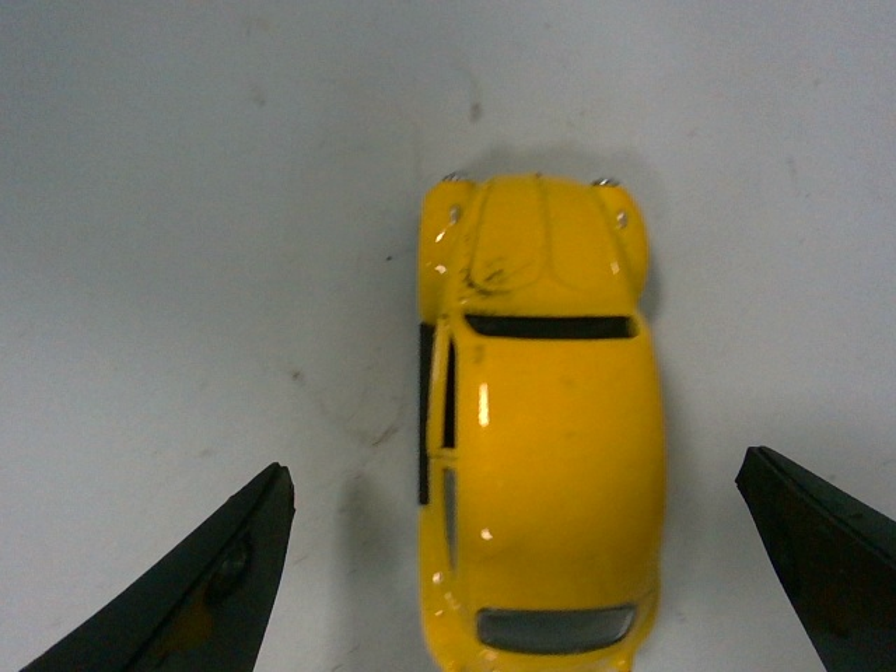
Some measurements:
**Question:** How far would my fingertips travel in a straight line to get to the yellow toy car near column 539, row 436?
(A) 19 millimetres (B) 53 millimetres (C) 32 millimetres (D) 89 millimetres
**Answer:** A

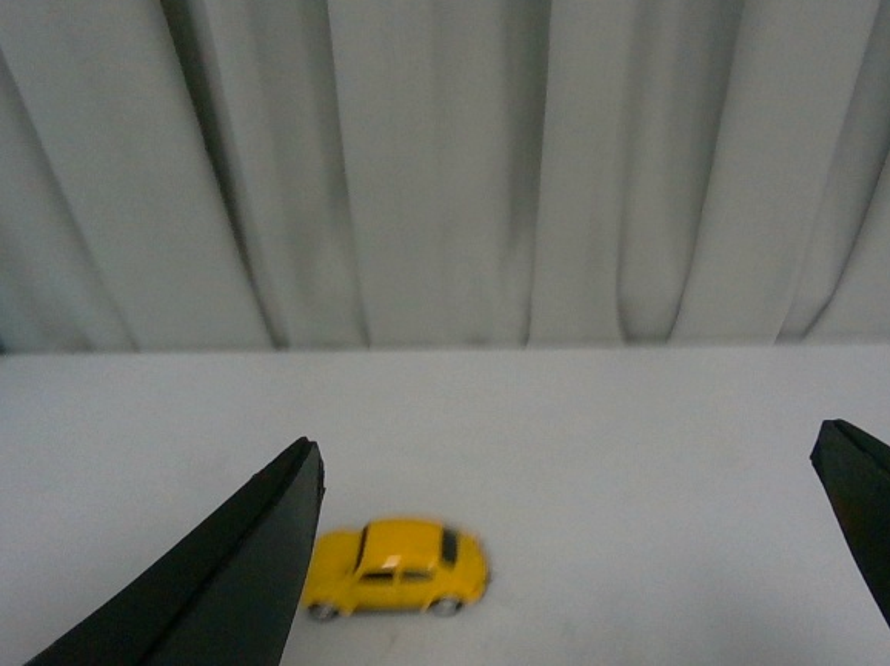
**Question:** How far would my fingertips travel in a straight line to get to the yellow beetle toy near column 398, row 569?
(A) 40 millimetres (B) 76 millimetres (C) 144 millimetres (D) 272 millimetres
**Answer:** D

